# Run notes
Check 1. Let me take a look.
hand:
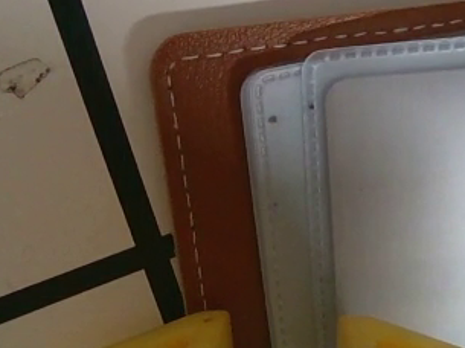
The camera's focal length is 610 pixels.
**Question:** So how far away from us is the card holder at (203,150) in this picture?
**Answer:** Roughly 84 mm from the viewpoint.

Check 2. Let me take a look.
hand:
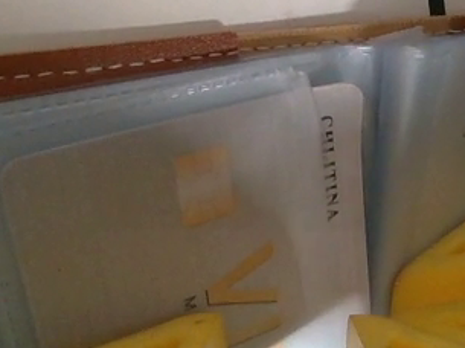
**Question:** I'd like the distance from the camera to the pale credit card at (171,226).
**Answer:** I'd say 87 mm.

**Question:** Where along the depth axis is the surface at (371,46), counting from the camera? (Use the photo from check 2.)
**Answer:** The surface at (371,46) sits about 98 mm away.

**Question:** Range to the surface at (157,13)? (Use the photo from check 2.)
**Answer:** That's 85 mm.

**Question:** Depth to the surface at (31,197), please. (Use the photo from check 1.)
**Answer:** Depth: 84 mm.

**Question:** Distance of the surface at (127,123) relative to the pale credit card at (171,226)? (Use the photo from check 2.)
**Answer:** The distance is about 16 mm.

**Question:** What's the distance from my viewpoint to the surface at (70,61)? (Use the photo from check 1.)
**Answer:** Close to 80 mm.

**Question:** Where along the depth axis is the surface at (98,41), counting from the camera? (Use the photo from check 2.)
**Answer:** About 83 mm from the camera.

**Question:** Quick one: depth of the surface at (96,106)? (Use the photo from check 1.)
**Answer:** I'd say 82 mm.

